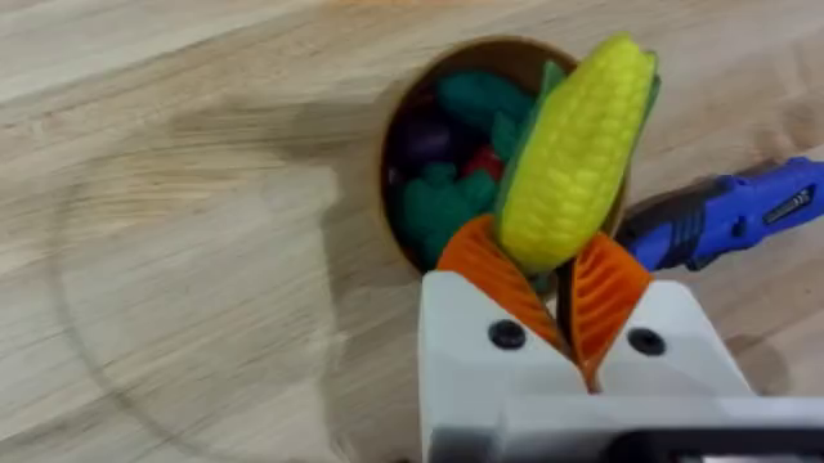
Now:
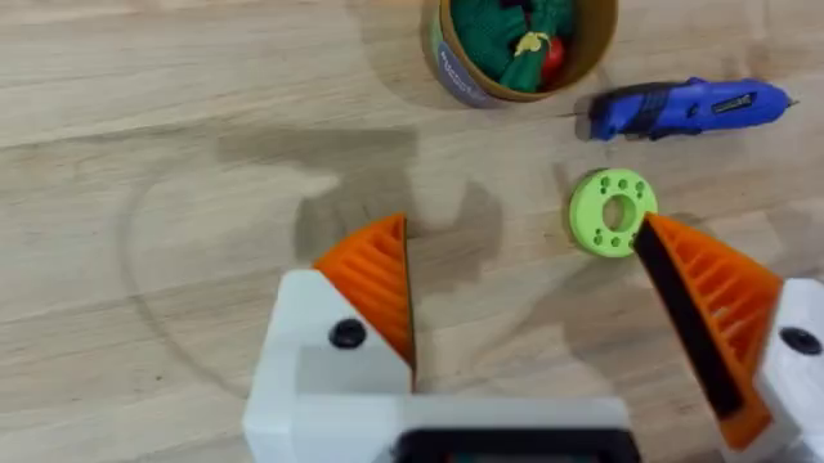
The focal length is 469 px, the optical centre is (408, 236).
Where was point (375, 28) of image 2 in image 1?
[301, 218]
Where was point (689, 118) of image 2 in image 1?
[736, 237]
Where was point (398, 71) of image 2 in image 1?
[344, 264]
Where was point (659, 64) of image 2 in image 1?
[680, 162]
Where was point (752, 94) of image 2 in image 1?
[810, 188]
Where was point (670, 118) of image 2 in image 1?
[711, 242]
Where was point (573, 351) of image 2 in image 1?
out of view
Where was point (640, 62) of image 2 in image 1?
[656, 165]
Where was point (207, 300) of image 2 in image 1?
out of view
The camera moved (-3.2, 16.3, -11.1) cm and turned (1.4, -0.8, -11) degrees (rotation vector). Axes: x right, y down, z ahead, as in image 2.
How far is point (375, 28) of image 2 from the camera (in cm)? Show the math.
Same point in image 1: (301, 218)
Lens distortion: small
Corrected for the turn = (301, 218) rotated by (-1.4, 0.8, 11) degrees = (312, 210)
Parallax in y = 210 - 28 = 182 px
Pixels from centre = 210 - 236 = -26 px
Depth = (focal length * move down - pixels from centre * move ahead) / parallax = (469 * 16.3 - (-26) * (-11.1)) / 182 = (7644.7 - 288.6) / 182 = 7356.1 / 182 = 40.4 cm
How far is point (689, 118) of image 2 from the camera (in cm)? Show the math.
Same point in image 1: (736, 237)
Lens distortion: small
Corrected for the turn = (736, 237) rotated by (-1.4, 0.8, 11) degrees = (739, 312)
Parallax in y = 312 - 118 = 194 px
Pixels from centre = 312 - 236 = 76 px
Depth = (focal length * move down - pixels from centre * move ahead) / parallax = (469 * 16.3 - 76 * (-11.1)) / 194 = (7644.7 - (-843.6)) / 194 = 8488.3 / 194 = 43.8 cm
